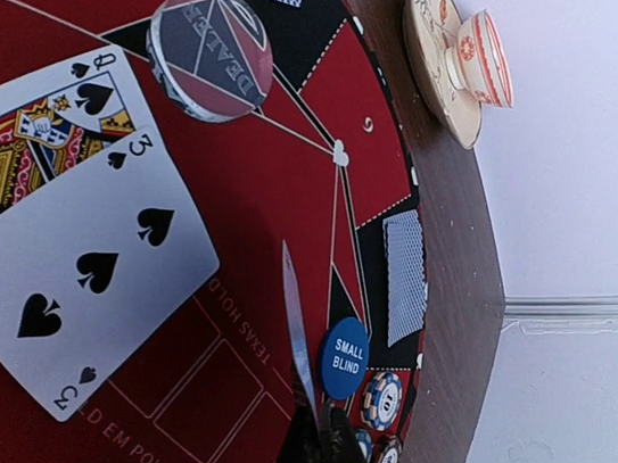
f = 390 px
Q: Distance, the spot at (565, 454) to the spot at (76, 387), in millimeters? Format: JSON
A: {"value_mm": 615}
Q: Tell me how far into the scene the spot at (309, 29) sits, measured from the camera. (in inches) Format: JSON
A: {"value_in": 7.9}
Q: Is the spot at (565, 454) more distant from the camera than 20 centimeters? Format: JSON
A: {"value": true}
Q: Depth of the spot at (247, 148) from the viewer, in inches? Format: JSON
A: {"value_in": 6.5}
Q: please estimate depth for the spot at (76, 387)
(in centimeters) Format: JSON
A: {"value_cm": 9.8}
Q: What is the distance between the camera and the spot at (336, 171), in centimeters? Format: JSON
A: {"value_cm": 21.5}
